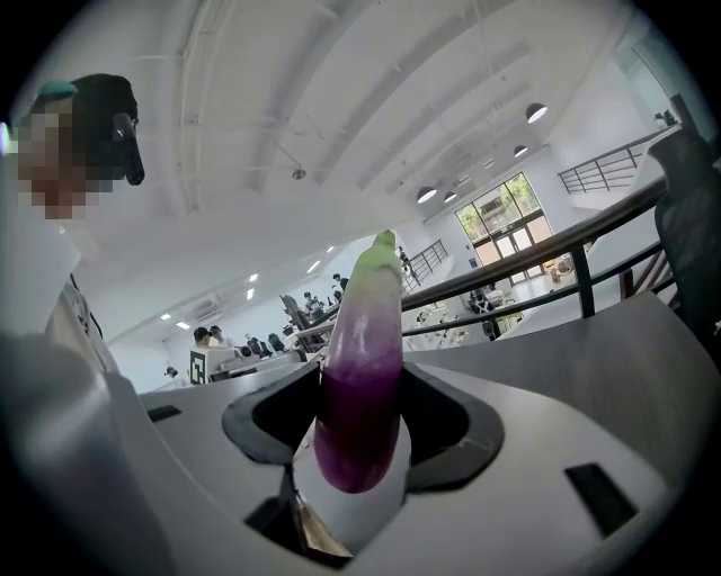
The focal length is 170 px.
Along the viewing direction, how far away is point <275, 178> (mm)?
approx. 2606 millimeters
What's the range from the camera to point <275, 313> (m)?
approx. 6.344 meters
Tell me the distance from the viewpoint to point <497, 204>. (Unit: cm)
approx. 547.1 centimeters
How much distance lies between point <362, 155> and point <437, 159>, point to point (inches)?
approx. 118.0 inches
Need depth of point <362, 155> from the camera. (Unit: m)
approx. 3.434 meters
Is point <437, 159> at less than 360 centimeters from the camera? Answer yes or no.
no
